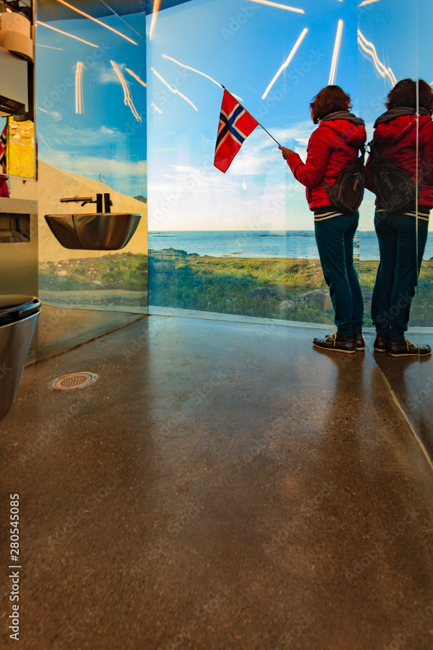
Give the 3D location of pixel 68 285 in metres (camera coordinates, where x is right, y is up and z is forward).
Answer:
(-1.16, 0.31, 3.19)

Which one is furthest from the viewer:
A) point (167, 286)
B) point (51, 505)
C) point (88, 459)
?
point (167, 286)

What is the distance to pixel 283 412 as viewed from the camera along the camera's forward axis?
2.04 metres

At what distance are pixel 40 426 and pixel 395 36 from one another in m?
2.70

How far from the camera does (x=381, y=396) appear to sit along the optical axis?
2.23 meters

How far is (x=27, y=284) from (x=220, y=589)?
228 cm

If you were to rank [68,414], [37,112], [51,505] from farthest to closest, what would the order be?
[37,112]
[68,414]
[51,505]

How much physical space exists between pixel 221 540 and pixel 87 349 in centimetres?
232

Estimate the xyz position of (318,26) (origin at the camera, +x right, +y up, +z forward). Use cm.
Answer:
(90, 261, 358)

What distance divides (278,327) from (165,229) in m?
1.63

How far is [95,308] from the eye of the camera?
3.60 m

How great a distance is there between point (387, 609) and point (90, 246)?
2.78 metres

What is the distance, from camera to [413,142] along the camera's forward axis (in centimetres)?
201

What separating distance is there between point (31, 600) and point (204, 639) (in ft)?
1.40

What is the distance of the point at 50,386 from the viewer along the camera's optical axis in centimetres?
237

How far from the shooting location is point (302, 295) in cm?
398

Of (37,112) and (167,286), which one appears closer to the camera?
(37,112)

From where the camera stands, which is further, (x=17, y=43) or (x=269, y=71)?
(x=269, y=71)

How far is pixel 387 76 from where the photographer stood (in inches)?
96.3

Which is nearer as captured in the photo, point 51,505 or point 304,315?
point 51,505

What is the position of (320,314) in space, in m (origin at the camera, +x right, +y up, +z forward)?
(1.01, 0.10, 3.95)

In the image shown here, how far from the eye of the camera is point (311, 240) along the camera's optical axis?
3875 mm

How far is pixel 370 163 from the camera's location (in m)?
2.87
